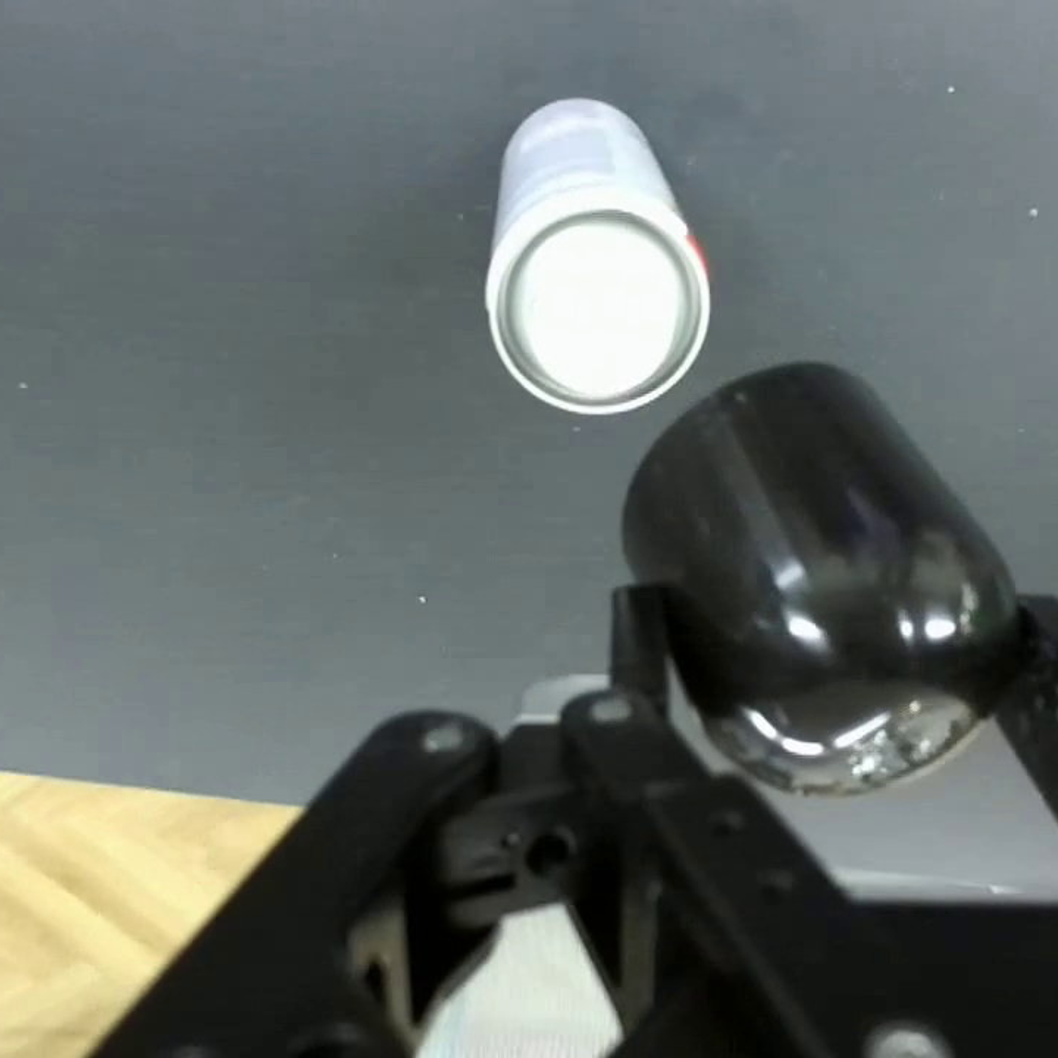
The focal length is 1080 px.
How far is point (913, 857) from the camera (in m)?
0.572
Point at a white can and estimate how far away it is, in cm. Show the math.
Location: (597, 296)
Endpoints: (491, 256), (701, 256)
Span in the image = 701 - 491 = 210 px
Physical span ~ 4.9 cm
Depth = focal length * physical span / span in the image = 1080 * 4.9 / 210 = 25.2 cm
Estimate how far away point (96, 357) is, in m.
0.395
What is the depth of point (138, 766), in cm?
49.5
